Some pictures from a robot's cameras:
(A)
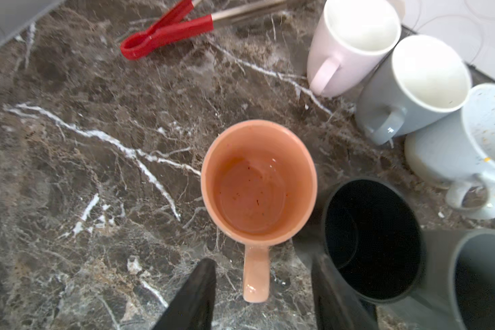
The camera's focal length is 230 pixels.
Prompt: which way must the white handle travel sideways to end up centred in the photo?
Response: Left

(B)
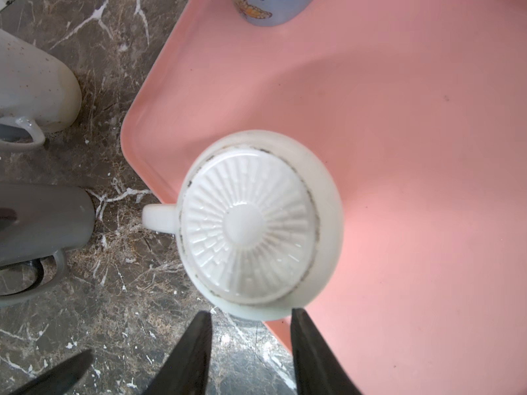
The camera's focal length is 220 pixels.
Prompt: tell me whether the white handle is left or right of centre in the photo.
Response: Left

